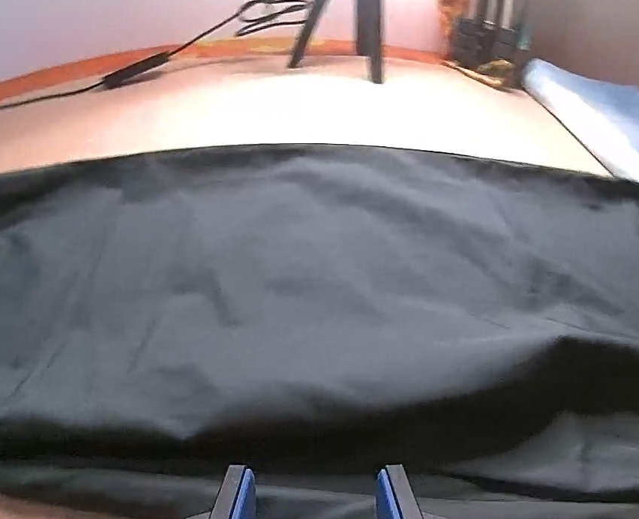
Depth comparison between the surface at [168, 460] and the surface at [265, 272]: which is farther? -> surface at [265, 272]
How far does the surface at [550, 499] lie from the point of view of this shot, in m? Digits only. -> 0.155
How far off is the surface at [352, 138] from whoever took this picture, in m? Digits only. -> 0.351
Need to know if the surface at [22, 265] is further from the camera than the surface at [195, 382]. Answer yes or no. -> yes
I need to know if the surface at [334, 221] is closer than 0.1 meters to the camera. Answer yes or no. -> no
